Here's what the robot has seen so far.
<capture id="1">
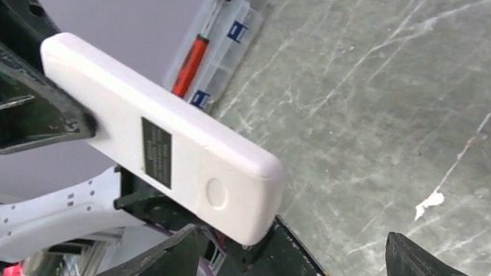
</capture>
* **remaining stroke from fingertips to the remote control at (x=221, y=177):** 3.3 centimeters
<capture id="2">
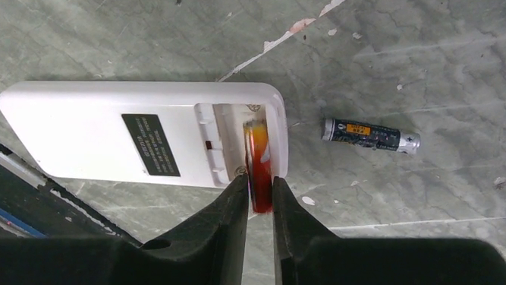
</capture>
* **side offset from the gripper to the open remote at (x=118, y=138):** left 6.4 centimeters
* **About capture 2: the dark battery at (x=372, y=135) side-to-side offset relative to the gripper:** right 4.9 centimeters
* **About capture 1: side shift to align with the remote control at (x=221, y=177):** left 3.0 centimeters
